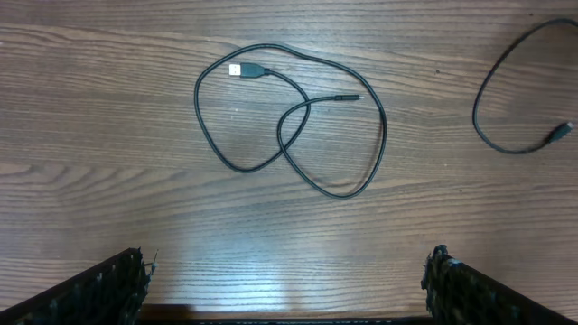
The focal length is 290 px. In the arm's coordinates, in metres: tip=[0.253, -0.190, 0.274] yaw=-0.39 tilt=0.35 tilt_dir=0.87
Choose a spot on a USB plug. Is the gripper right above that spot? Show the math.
USB plug: pixel (247, 70)
Where the gripper would land: (264, 161)
Error right in the image: about -0.020 m
Error up in the image: about 0.110 m
Image right, in the arm's axes = (cos(yaw), sin(yaw)) = (cos(-0.39), sin(-0.39)) = (0.925, -0.380)
Image up, in the arm's axes = (-sin(yaw), cos(yaw)) = (0.380, 0.925)
Move = error right * image right + error up * image up = -0.020 * (0.925, -0.380) + 0.110 * (0.380, 0.925) = (0.023, 0.109) m
Goal = tip + move = (0.253, -0.190) + (0.023, 0.109) = (0.276, -0.081) m
Length of the move = sqrt(0.023^2 + 0.109^2) = 0.111 m
Lined up (within 0.02 m)? 0.111 >= 0.02, so no
